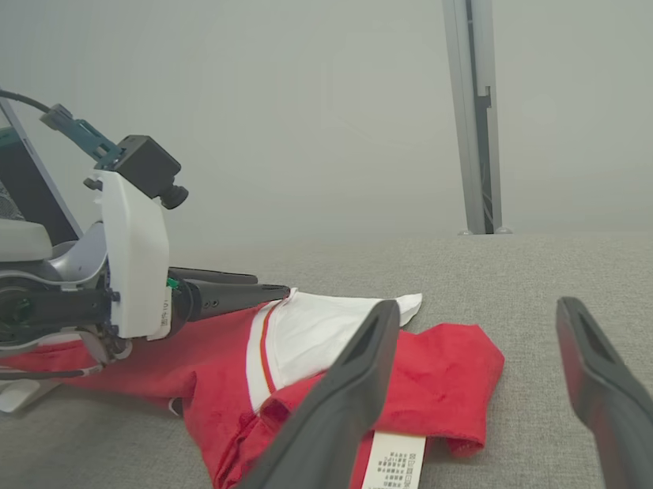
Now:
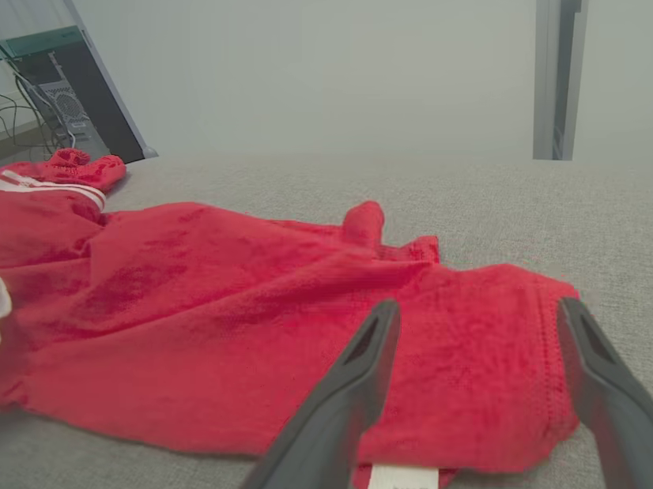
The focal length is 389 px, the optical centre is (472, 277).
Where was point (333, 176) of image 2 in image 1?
[281, 268]
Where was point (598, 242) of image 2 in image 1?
[508, 308]
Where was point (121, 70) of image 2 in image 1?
[62, 173]
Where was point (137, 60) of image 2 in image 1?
[80, 163]
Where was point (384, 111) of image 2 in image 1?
[328, 197]
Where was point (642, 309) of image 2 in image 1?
[539, 361]
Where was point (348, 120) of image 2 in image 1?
[293, 206]
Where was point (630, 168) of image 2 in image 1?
[537, 240]
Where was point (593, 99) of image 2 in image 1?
[512, 176]
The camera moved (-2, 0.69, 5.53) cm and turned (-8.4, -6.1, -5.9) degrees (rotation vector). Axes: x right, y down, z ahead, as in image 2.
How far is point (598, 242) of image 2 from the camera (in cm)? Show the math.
Same point in image 1: (508, 308)
Lens distortion: small
Corrected for the turn = (508, 308) rotated by (8.4, 6.1, 5.9) degrees = (550, 257)
Disparity in x = 550 − 598 = -48 px
Pixels from centre = 550 − 472 = 78 px
Depth = (focal length × move right − pixels from centre × move ahead) ÷ disparity = (389 × (-2) − 78 × 5.53) ÷ (-48) = (-778 − 431.34) ÷ (-48) = -1209.34 ÷ (-48) = 25.2 cm
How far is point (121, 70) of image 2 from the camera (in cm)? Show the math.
Same point in image 1: (62, 173)
Lens distortion: too large to triangulate
Depth ≈ 81.8 cm
